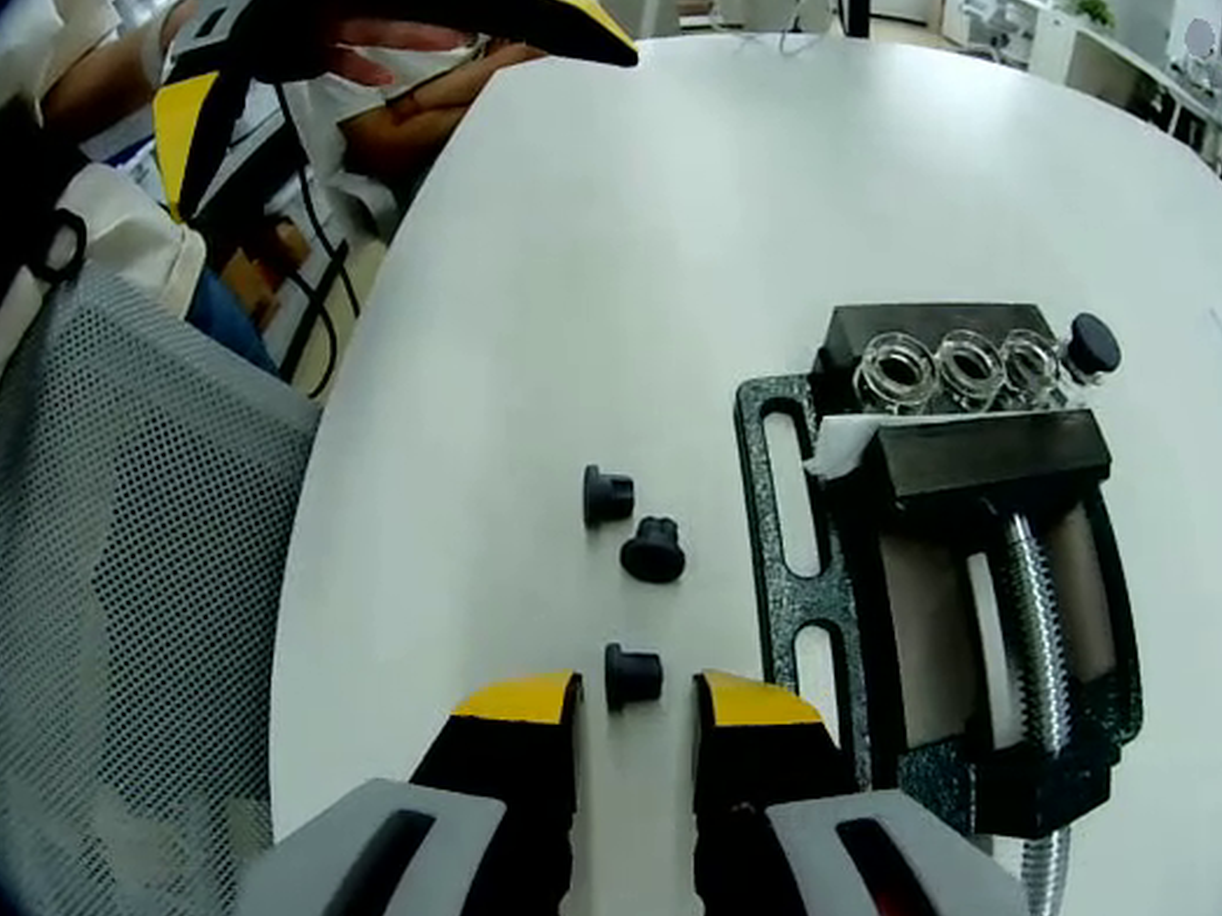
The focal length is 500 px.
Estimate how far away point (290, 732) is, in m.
0.126
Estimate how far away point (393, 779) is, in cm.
11.6
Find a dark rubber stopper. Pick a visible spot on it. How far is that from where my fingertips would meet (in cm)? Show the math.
Where the fingertips would meet: pixel (639, 663), depth: about 12.5 cm
Dark rubber stopper: pixel (650, 557), depth: about 13.3 cm
Forward = object depth - fingertip depth = 13.3 - 12.5 = 0.8 cm
Right of the fingertips: about 0.3 cm
Down from the fingertips: about -2.9 cm
Total distance = sqrt(forward^2 + right^2 + down^2) = sqrt(0.8^2 + 0.3^2 + (-2.9)^2) = 3.0 cm
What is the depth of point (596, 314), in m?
0.195
